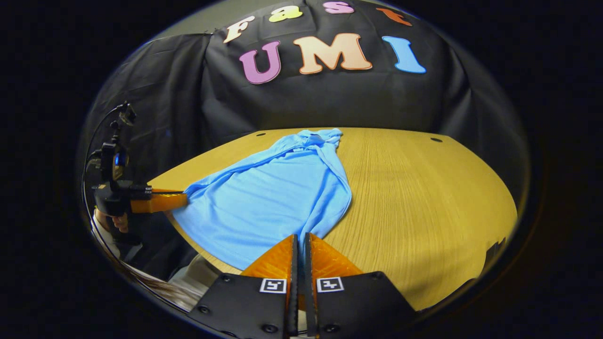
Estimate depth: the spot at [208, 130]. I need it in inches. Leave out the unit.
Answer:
35.7
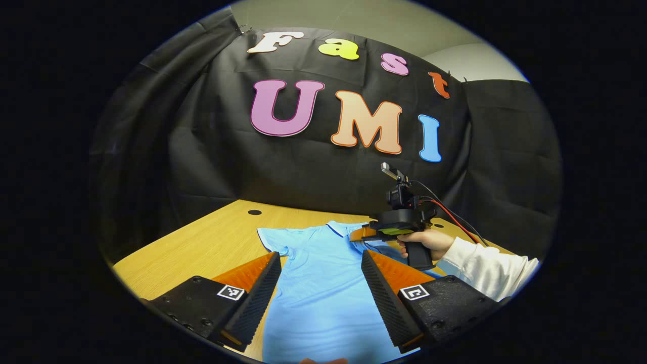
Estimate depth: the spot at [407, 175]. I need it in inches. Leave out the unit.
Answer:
26.6
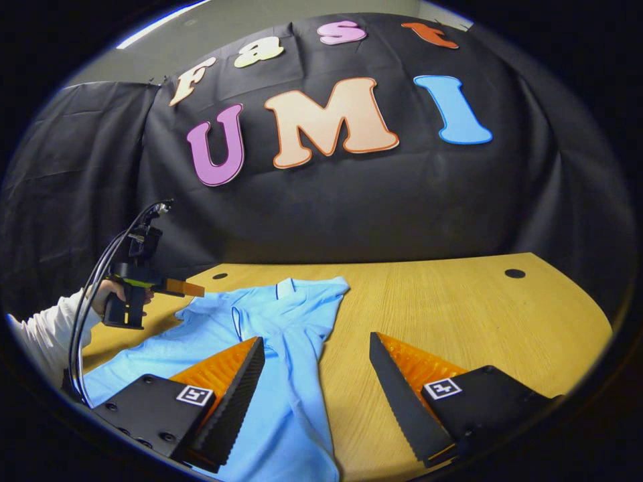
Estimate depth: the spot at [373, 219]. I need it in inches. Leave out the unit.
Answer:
23.0
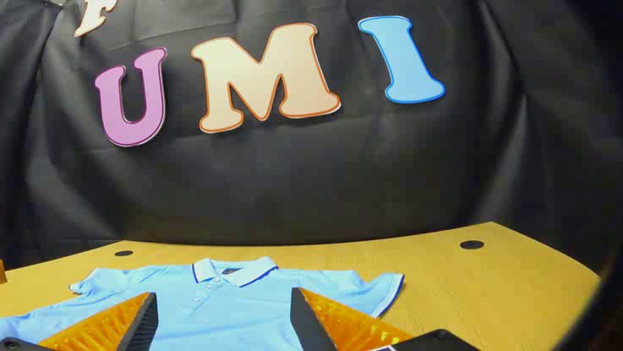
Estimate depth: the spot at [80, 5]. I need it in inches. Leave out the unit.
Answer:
23.5
